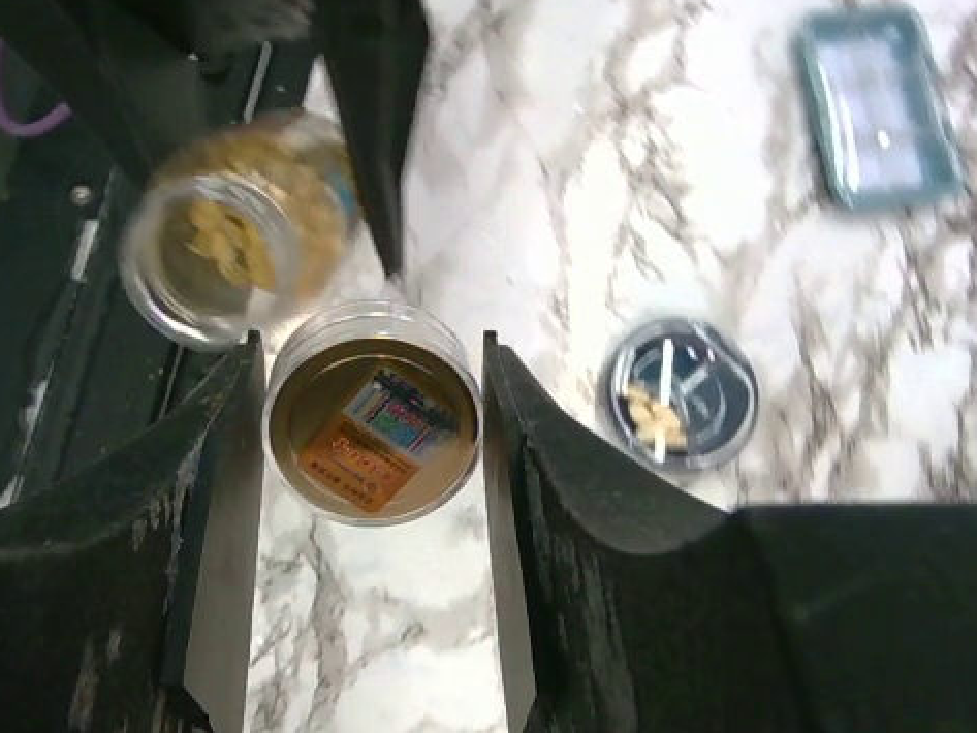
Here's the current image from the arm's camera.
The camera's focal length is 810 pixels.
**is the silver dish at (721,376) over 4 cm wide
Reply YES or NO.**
YES

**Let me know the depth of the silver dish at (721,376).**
40.6 cm

